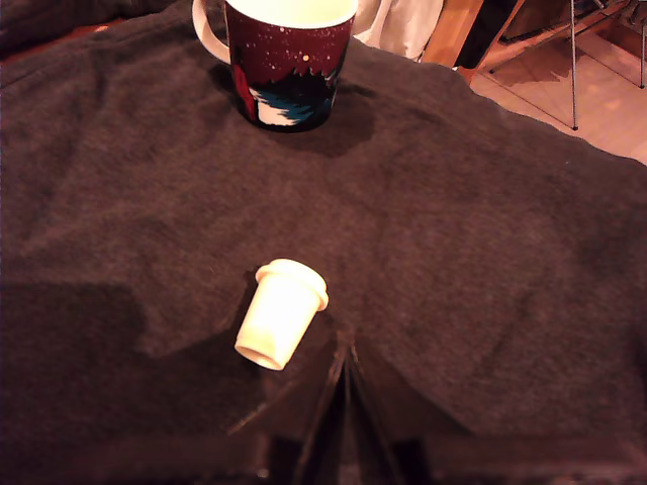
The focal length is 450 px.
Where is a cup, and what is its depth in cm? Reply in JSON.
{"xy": [290, 292], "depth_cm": 20.7}
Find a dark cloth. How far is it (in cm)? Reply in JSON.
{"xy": [475, 237], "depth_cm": 27.8}
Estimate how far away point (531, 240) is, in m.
0.28
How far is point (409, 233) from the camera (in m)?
0.27
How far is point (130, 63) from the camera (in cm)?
33.5
